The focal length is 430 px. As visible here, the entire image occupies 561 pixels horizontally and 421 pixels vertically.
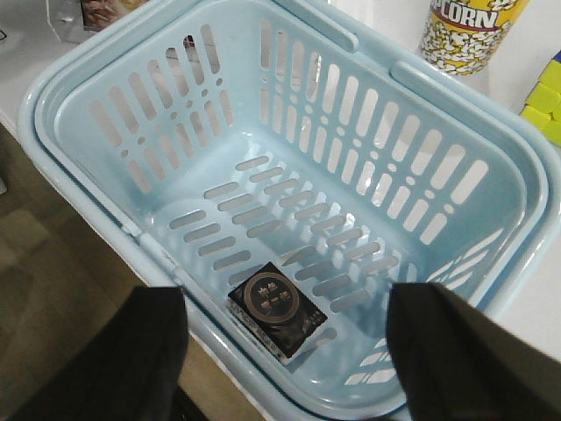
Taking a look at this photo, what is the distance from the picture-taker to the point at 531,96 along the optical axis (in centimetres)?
46.7

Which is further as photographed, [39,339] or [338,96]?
[39,339]

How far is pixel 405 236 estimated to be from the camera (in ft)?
1.371

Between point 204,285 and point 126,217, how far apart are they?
17.9cm

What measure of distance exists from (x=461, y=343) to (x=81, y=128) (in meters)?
0.312

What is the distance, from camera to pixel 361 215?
441mm

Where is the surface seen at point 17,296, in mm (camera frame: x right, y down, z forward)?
(-757, 280, 1265)

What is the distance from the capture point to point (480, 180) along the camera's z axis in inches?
12.12

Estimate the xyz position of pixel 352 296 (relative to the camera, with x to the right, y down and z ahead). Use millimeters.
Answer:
(70, 90, 405)

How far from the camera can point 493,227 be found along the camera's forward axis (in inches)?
11.69

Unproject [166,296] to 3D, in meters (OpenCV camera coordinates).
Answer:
(-0.027, 0.024, 0.106)

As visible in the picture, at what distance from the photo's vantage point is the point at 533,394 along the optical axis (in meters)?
0.068

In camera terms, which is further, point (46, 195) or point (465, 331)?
point (46, 195)

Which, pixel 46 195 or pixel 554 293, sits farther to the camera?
pixel 46 195

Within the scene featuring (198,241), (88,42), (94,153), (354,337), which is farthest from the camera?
(198,241)

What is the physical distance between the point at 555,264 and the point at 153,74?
1.369 ft

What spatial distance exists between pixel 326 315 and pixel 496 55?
40.5 centimetres

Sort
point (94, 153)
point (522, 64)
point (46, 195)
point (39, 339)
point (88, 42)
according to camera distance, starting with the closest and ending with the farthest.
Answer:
point (88, 42) < point (94, 153) < point (522, 64) < point (39, 339) < point (46, 195)

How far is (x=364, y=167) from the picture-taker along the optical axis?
0.398 metres

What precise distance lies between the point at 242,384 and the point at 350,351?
196 millimetres

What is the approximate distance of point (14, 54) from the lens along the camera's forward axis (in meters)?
0.564

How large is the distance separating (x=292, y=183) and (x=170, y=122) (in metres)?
0.142

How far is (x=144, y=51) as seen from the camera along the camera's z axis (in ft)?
1.108
